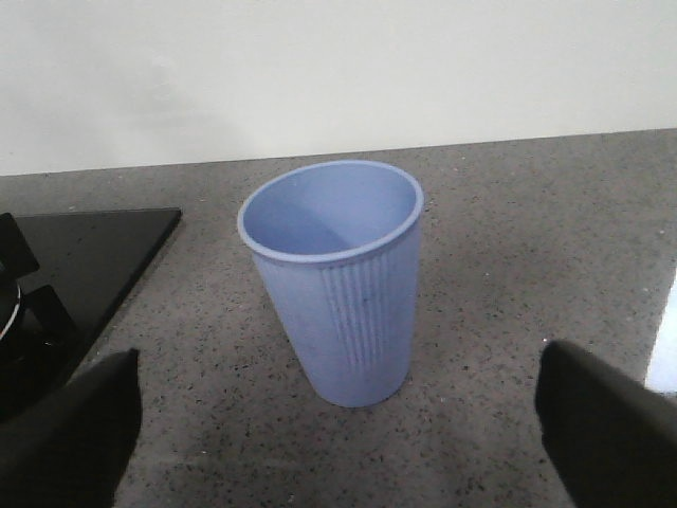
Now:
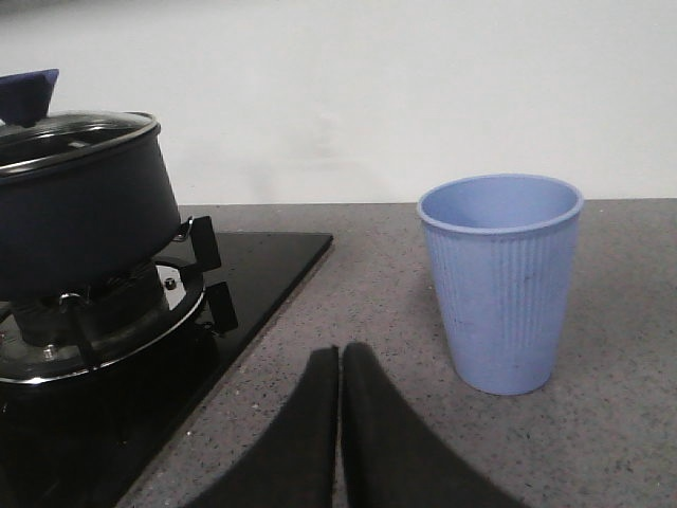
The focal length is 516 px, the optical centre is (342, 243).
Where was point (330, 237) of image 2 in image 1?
[178, 212]
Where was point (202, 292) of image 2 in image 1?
[17, 303]
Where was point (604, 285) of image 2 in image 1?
[463, 252]
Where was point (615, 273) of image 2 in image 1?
[474, 236]
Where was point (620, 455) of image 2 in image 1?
[472, 470]
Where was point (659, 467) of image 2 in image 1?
[511, 479]
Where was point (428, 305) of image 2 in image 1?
hidden
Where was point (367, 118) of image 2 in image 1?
[209, 63]
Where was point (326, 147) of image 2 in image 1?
[165, 99]
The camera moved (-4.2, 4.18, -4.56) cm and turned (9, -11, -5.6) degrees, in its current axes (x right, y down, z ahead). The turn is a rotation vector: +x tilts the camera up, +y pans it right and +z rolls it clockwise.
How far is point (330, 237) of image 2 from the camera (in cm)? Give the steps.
Match in image 1: (178, 212)
Lens distortion: small
With the camera's turn undone = (178, 212) rotated by (-9, 11, 5.6) degrees = (282, 282)
Parallax in x = 282 - 330 = -48 px
Pixels from centre = 282 - 342 = -60 px
Depth = (focal length * move right - pixels from centre * move ahead) / parallax = (516 * (-4.2) - (-60) * (-4.56)) / (-48) = (-2167.2 - 273.6) / (-48) = -2440.8 / (-48) = 50.9 cm
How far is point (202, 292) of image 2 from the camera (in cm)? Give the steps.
Match in image 1: (17, 303)
Lens distortion: small
With the camera's turn undone = (17, 303) rotated by (-9, 11, 5.6) degrees = (128, 352)
Parallax in x = 128 - 202 = -74 px
Pixels from centre = 128 - 342 = -214 px
Depth = (focal length * move right - pixels from centre * move ahead) / parallax = (516 * (-4.2) - (-214) * (-4.56)) / (-74) = (-2167.2 - 975.84) / (-74) = -3143.04 / (-74) = 42.5 cm
